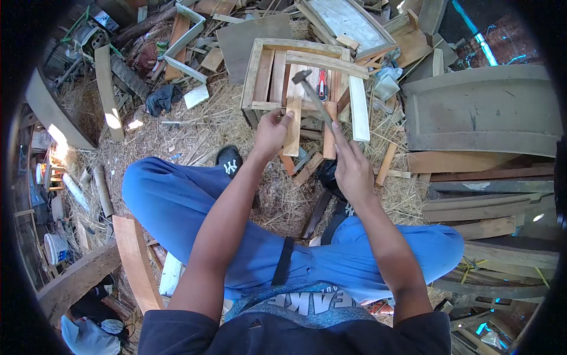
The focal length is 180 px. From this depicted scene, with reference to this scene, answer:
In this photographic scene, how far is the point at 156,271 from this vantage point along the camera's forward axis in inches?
27.44

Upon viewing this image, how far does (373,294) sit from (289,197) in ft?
1.54

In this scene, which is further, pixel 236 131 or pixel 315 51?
pixel 236 131

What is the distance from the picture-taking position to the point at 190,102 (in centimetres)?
68.8

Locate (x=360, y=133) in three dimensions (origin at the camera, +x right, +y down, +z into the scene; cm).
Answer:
(10.6, -7.5, 25.5)

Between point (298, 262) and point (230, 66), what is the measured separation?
76.5 centimetres

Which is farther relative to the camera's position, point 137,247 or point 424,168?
point 424,168

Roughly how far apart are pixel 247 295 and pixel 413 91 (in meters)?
1.03

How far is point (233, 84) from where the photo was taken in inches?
27.64

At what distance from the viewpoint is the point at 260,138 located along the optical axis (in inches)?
14.46

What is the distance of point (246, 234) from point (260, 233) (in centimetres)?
3.3

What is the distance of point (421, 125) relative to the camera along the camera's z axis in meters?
0.64

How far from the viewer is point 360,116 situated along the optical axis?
10.23 inches

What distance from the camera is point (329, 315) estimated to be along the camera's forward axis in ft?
0.77

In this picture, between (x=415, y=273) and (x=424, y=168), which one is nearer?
(x=415, y=273)

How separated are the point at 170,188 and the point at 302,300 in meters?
0.34

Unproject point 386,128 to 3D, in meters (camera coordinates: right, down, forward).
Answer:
(0.430, -0.244, 0.712)

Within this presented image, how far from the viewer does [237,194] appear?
12.96 inches

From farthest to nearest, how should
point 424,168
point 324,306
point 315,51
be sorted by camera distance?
point 424,168 → point 315,51 → point 324,306

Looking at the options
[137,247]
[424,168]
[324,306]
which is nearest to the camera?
[324,306]

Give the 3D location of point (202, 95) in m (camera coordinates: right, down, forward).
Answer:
(-0.398, -0.393, 0.687)

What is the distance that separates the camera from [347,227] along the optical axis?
2.029 ft

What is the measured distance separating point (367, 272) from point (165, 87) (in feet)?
3.57
